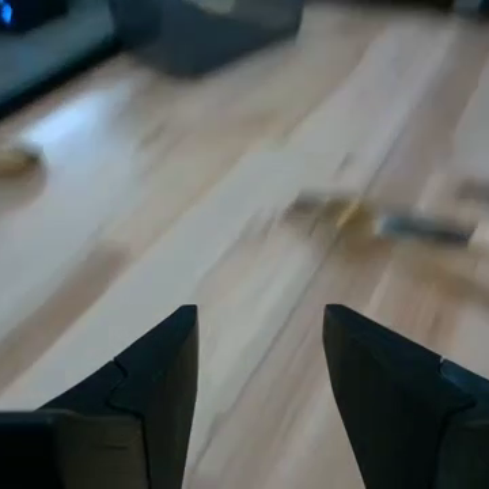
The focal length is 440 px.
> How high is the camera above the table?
19.5 centimetres.
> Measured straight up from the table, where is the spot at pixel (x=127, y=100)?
0.0 centimetres.
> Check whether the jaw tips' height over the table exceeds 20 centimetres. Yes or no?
No.
